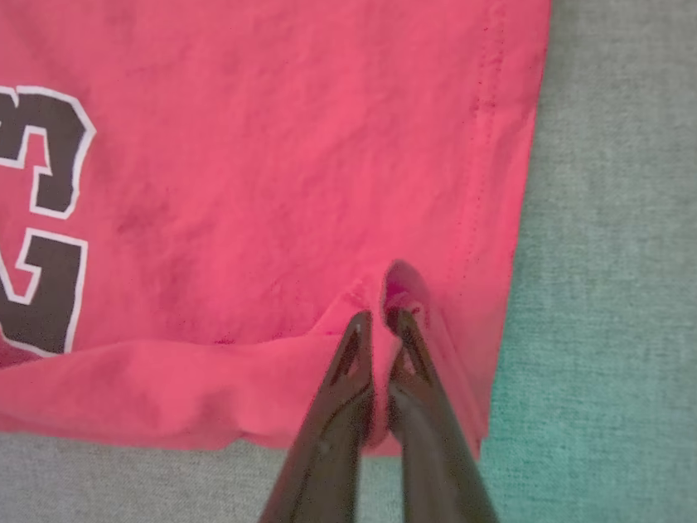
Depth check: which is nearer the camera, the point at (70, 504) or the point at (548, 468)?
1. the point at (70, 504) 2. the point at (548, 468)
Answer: 2
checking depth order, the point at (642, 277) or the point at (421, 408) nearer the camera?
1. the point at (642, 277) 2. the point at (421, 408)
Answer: 2
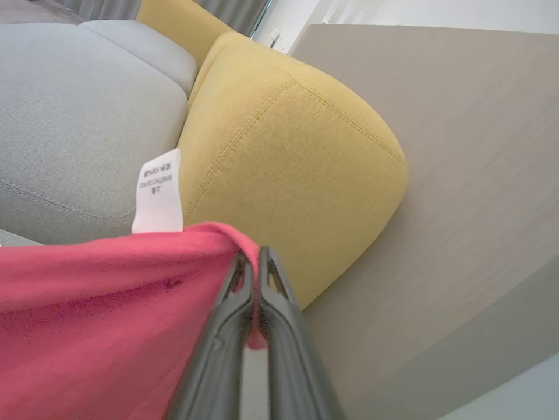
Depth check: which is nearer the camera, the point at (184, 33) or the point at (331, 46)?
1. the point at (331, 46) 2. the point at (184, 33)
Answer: 1
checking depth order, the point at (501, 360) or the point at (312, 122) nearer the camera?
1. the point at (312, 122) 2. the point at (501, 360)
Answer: 1
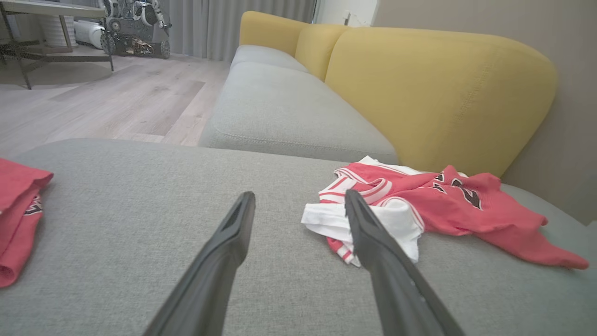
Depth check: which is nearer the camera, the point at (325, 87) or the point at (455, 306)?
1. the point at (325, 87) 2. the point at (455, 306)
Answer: 2
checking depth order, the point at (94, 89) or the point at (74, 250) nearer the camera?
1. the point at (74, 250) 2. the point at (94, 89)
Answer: 1
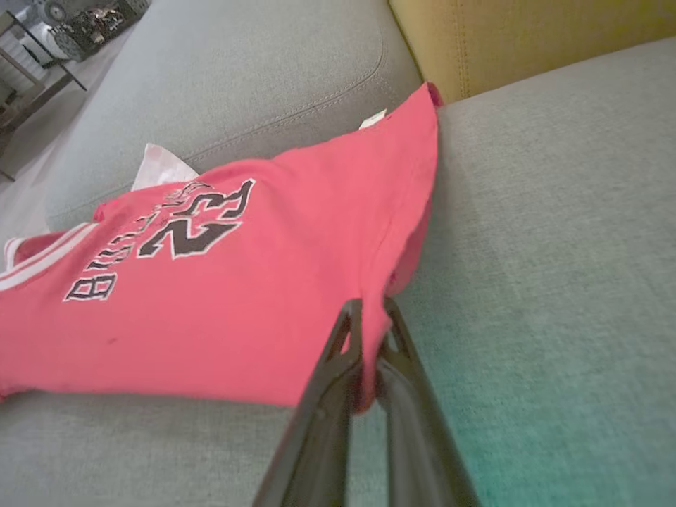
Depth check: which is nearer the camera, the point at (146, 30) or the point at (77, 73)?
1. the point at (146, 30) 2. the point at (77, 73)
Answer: 1
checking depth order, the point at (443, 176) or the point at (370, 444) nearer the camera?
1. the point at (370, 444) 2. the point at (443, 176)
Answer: 1
